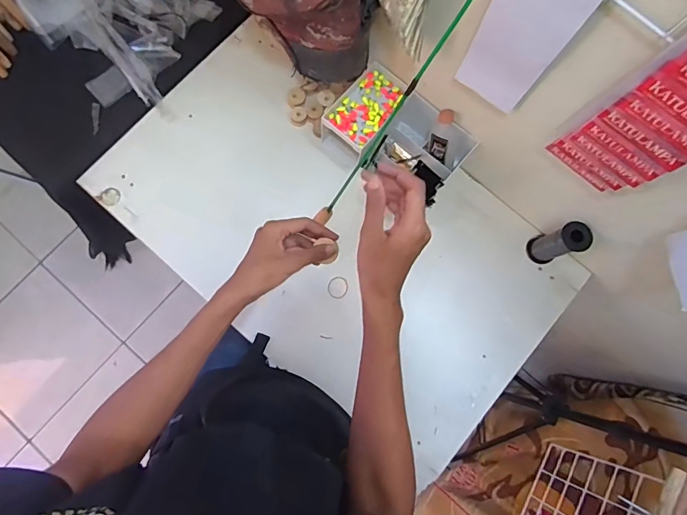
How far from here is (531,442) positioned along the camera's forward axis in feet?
3.956

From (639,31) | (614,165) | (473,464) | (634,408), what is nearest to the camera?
(639,31)

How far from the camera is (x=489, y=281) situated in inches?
32.24

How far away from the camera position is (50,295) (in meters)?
1.386

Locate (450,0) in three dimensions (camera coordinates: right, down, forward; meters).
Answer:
(0.129, -0.314, 0.537)

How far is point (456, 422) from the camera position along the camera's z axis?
75.4cm

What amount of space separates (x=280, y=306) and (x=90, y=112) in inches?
19.74

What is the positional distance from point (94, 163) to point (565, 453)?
3.622 ft

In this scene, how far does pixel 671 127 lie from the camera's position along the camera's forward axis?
453 mm

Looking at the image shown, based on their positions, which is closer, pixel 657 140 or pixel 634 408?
pixel 657 140

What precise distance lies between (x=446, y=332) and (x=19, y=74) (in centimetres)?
91.9

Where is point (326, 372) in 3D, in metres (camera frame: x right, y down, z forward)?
(-0.030, 0.195, 0.748)

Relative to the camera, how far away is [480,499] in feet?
3.817

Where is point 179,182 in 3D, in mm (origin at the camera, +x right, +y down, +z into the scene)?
(-308, -140, 801)

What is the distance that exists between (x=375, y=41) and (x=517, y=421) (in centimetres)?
110.2

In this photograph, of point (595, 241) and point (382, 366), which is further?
point (595, 241)

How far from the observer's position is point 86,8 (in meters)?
0.765

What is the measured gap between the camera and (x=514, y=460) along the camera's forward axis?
1213mm

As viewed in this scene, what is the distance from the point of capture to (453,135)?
0.753 m

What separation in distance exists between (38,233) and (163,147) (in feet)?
3.694

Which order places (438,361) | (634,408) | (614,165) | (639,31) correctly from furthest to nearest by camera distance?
(634,408), (438,361), (614,165), (639,31)

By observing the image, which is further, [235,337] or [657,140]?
[235,337]

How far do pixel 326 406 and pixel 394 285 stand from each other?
27.9 centimetres
